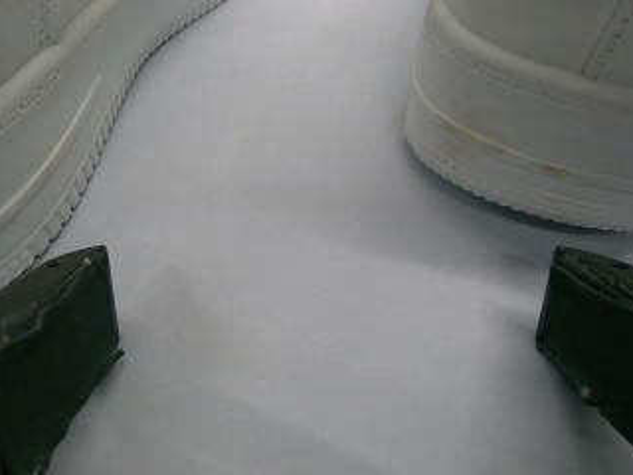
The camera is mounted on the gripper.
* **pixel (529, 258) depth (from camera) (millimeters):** 145
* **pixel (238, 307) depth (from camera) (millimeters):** 129
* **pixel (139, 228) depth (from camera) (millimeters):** 145
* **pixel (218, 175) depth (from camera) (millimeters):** 161
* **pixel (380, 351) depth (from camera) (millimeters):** 123
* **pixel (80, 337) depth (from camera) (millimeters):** 75
